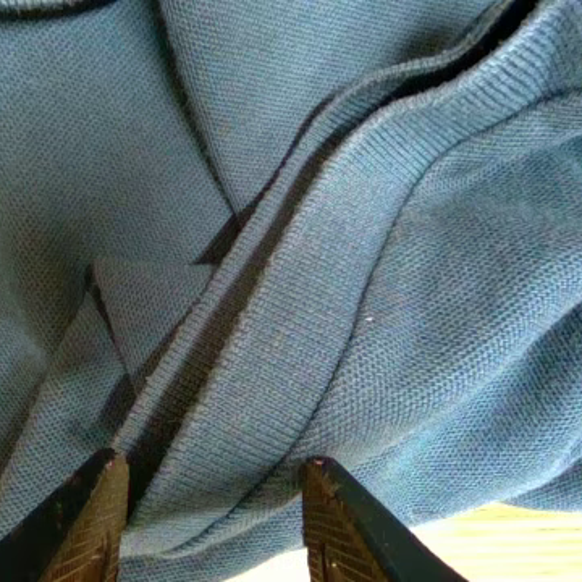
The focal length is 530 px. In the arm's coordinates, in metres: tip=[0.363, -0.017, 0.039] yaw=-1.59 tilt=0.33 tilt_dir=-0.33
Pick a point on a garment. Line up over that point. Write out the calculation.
Garment: pixel (238, 235)
Going straight down, the gripper lands at: (212, 467)
Offset right in the image: about 0.008 m
Offset up in the image: about 0.043 m
Image right, in the arm's axes = (cos(yaw), sin(yaw)) = (cos(-1.59), sin(-1.59)) = (-0.019, -1.000)
Image up, in the arm's axes = (-sin(yaw), cos(yaw)) = (1.000, -0.019)
Move = offset right * image right + offset up * image up = 0.008 * (-0.019, -1.000) + 0.043 * (1.000, -0.019) = (0.043, -0.009) m
Target = tip + move = (0.363, -0.017) + (0.043, -0.009) = (0.406, -0.026) m
Distance to move = sqrt(0.043^2 + (-0.009)^2) = 0.044 m
Lined up before moving (within 0.02 m)? 0.044 >= 0.02, so no
